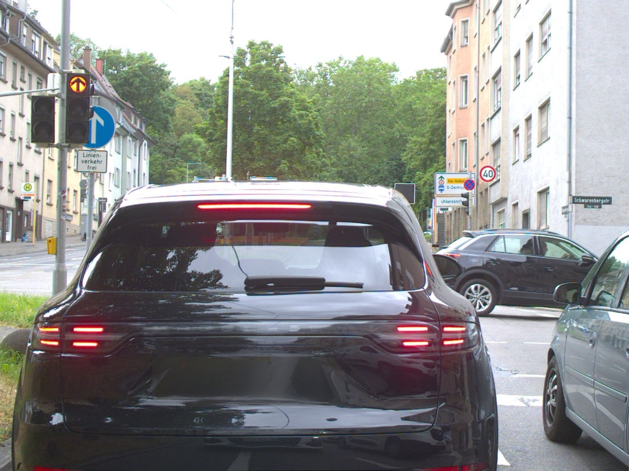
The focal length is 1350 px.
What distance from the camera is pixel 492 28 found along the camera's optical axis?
60.3 meters

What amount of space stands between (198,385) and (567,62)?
36.1 metres

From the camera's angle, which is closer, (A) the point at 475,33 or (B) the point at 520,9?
(B) the point at 520,9

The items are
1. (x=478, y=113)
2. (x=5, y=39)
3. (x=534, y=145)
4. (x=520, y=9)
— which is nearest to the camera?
(x=534, y=145)

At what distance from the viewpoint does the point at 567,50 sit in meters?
39.9

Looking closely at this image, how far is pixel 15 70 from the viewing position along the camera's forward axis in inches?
2976

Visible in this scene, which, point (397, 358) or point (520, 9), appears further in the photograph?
point (520, 9)

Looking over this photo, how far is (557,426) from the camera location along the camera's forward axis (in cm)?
944

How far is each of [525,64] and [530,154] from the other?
10.8 feet

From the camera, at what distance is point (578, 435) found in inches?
357

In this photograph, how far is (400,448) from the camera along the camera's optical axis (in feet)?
16.2

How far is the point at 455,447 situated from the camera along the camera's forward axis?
4940 millimetres

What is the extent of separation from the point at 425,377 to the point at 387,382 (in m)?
0.17

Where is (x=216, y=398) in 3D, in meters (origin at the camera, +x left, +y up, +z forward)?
(0.35, -0.59, 4.85)

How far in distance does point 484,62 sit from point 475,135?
344 centimetres

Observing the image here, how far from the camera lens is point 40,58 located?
3118 inches

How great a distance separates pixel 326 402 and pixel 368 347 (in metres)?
0.25

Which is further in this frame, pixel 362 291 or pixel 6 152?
pixel 6 152

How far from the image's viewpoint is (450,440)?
4913 mm

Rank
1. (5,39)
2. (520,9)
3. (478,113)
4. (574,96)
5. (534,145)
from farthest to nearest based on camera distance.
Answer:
(5,39) → (478,113) → (520,9) → (534,145) → (574,96)

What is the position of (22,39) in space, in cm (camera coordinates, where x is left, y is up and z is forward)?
(1589, 1062, 7354)

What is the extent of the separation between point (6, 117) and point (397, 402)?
7053 cm

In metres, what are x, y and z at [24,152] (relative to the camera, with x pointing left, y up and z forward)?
(16.60, 4.74, 77.19)
